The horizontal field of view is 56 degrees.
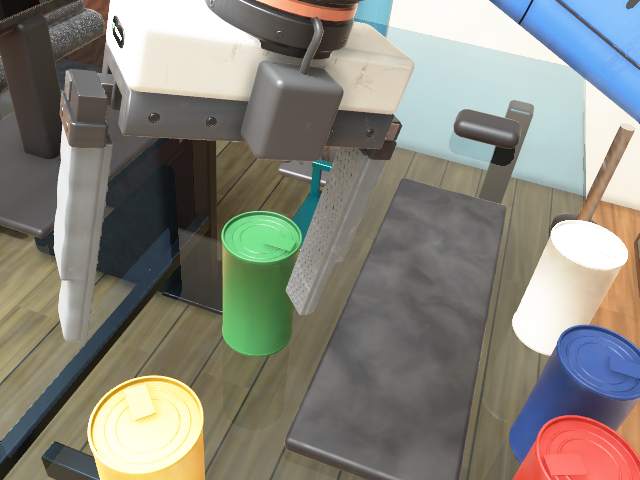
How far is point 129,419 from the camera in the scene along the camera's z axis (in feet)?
1.209

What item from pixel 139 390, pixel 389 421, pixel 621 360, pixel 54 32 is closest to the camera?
pixel 139 390

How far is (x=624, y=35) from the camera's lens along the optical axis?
0.650ft

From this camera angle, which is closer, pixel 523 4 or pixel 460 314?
pixel 523 4

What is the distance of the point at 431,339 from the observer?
0.578 meters

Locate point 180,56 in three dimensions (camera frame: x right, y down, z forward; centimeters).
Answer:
(-5.3, -6.9, 22.8)

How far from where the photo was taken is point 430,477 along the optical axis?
0.469m

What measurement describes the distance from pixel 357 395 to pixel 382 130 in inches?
11.46

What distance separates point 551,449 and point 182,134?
30.0 cm

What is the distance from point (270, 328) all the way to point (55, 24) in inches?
54.35

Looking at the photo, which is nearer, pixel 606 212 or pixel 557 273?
pixel 557 273

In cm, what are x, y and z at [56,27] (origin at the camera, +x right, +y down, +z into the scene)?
(-68.4, -55.1, 156.5)

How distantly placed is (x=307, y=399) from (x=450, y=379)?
0.132m

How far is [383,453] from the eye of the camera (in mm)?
480

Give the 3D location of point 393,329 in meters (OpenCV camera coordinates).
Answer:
(0.071, 0.087, 0.583)

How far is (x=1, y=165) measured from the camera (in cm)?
72.7

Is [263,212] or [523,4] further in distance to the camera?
[263,212]

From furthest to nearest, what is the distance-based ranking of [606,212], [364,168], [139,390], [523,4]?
[606,212] > [139,390] > [364,168] > [523,4]

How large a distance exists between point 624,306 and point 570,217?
117.4cm

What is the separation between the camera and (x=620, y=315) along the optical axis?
5.684 ft

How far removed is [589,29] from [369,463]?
1.212 ft

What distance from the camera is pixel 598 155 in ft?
6.865

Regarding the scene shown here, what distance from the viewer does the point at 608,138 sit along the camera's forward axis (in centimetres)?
204.7
